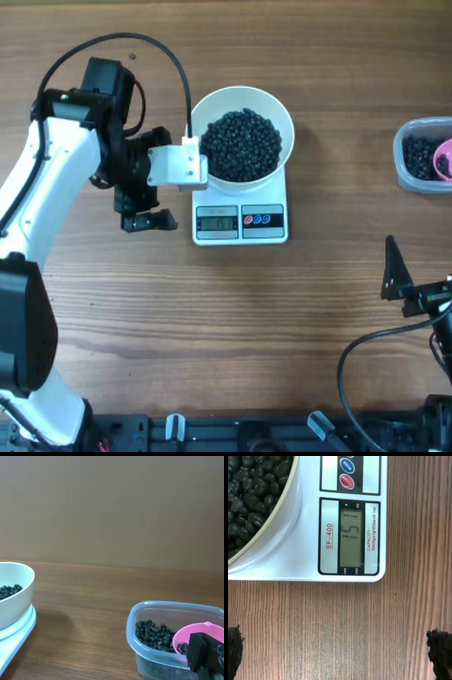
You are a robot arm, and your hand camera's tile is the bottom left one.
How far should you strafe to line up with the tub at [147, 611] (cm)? That's 8.2 cm to the right.
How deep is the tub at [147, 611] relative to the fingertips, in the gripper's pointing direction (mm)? Approximately 195 mm.
